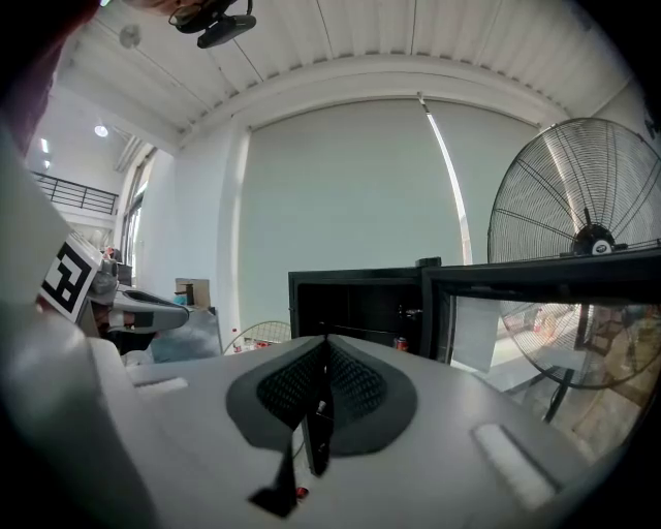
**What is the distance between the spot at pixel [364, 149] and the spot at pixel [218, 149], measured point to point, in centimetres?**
around 139.1 cm

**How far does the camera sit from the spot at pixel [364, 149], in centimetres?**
around 104.0 cm

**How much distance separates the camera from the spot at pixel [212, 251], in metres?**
around 1.089 m

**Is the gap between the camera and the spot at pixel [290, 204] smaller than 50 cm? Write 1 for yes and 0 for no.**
0

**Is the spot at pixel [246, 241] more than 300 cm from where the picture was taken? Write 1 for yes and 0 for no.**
0

